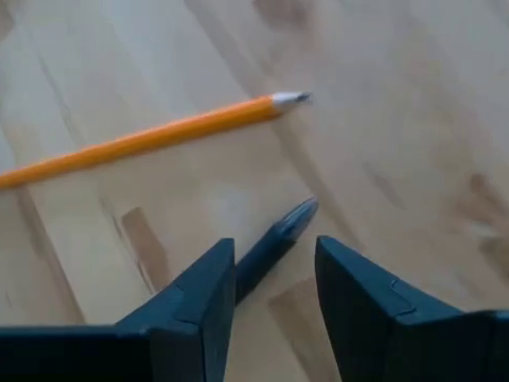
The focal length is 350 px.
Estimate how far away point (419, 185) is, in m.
0.116
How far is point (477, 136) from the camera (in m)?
0.111
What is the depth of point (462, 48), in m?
0.113
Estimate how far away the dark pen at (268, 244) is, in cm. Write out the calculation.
Real span ≈ 1.0 cm
Edge pixels: (261, 238), (281, 257)
Span in pixels = sqrt((281 - 261)^2 + (257 - 238)^2) = 28 px
Distance = focal length * real span / span in pixels = 350 * 1.0 / 28 = 12.5 cm
